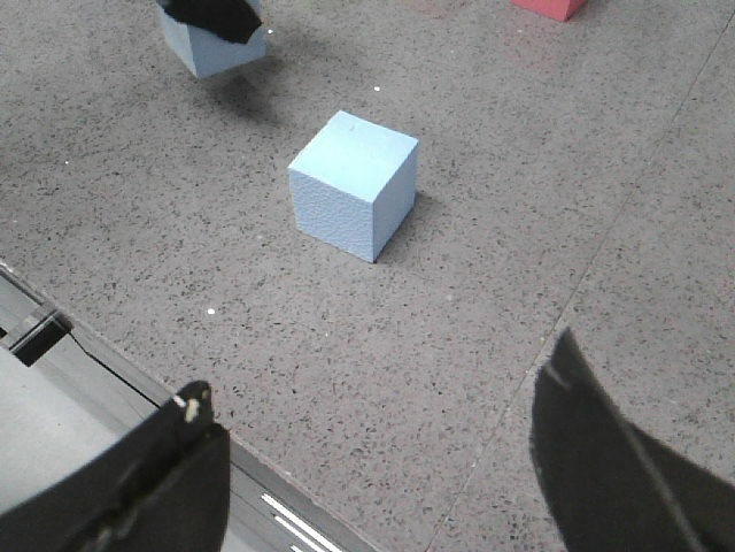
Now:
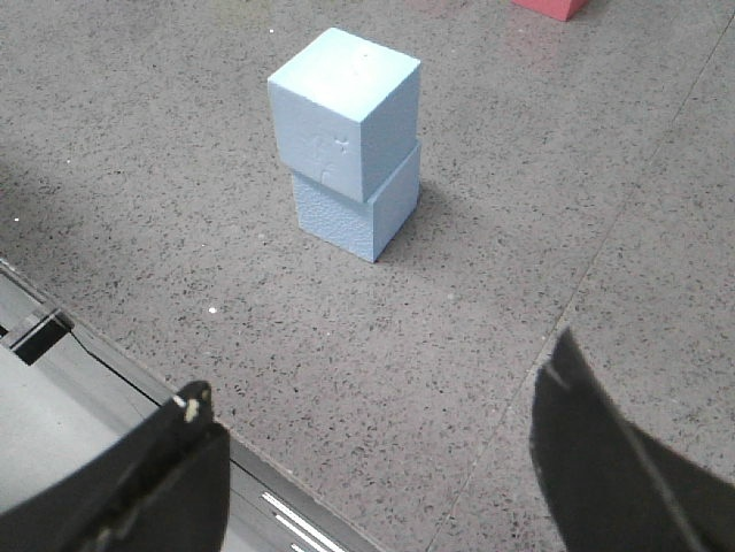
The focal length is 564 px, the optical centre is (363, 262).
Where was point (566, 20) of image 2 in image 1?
[565, 20]
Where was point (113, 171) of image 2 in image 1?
[111, 173]
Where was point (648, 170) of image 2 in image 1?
[647, 171]
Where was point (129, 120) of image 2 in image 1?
[127, 121]
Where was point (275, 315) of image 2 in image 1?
[273, 316]
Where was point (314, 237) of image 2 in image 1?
[312, 238]
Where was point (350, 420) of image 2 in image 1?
[349, 421]
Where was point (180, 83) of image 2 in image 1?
[179, 84]
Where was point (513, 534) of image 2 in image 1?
[512, 535]
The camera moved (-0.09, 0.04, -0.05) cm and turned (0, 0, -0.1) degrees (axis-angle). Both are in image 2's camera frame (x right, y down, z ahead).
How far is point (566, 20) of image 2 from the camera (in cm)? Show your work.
Same point in image 1: (565, 20)
Lens distortion: small
Without the rotation = (565, 20) rotated by (0, 0, 0.1) degrees = (565, 20)
Parallax in x = 565 - 566 = -1 px, too small to triangulate
Depth ≈ 53.8 cm
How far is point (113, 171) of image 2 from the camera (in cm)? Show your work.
Same point in image 1: (111, 173)
Lens distortion: small
Without the rotation = (111, 173) rotated by (0, 0, 0.1) degrees = (111, 173)
Parallax in x = 111 - 113 = -2 px, too small to triangulate
Depth ≈ 42.1 cm
